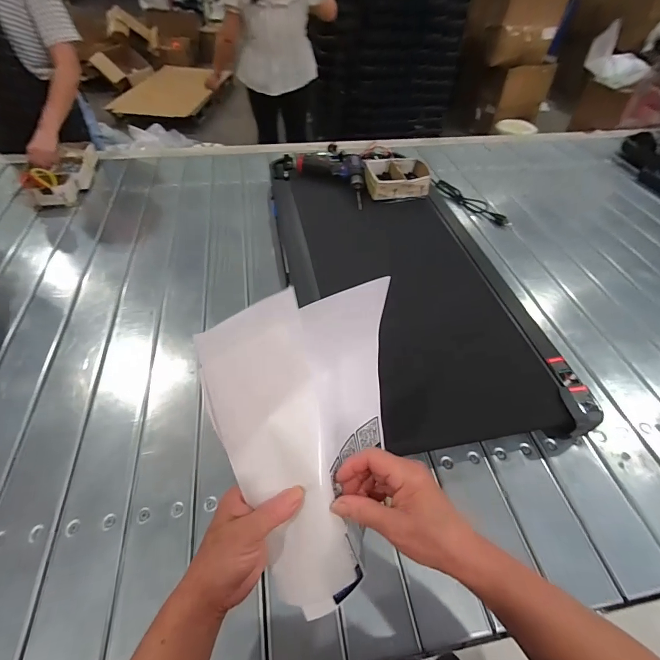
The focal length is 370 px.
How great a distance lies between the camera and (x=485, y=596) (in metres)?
0.277

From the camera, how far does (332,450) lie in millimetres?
332

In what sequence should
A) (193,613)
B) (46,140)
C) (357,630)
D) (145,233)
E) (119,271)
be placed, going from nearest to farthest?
1. (193,613)
2. (357,630)
3. (119,271)
4. (145,233)
5. (46,140)

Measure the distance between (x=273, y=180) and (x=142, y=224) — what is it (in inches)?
16.81

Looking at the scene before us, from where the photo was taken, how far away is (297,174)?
117.6 centimetres

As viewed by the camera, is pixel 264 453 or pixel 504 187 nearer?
pixel 264 453

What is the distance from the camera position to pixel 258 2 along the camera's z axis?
177.8 cm

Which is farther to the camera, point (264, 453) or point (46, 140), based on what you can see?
point (46, 140)

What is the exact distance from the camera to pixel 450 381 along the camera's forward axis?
2.299ft

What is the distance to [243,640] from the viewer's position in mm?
477

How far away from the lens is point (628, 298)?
1014 mm

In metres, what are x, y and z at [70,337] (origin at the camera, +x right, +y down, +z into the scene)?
(-0.578, 0.017, 0.819)

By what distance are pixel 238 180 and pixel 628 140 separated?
166.9 centimetres

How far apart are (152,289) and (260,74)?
1.692 m

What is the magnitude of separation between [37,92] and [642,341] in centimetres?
193.2

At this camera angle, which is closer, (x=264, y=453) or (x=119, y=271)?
(x=264, y=453)

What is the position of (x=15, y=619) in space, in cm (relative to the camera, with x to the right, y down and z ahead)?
(-41.5, 38.1, 48.4)

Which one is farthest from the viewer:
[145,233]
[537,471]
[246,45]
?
[246,45]

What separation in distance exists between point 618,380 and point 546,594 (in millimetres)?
681

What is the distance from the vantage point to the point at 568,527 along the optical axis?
1.915 feet

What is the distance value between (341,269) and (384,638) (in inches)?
25.51

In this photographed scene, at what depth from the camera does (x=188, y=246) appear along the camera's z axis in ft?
3.419

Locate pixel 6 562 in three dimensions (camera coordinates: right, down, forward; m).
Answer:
(-0.463, 0.333, 0.525)
